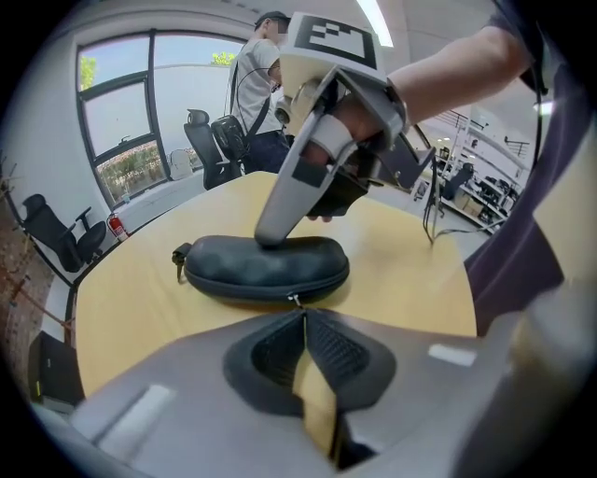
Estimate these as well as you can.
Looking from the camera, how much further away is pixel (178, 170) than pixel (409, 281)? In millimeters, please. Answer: 1215
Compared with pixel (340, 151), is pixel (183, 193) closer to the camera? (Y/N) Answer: N.
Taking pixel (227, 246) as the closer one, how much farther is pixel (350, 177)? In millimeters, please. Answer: 23
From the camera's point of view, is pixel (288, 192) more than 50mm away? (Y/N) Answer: Y.
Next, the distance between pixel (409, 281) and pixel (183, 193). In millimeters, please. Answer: 2254
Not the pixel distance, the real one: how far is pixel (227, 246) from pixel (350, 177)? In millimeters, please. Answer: 140
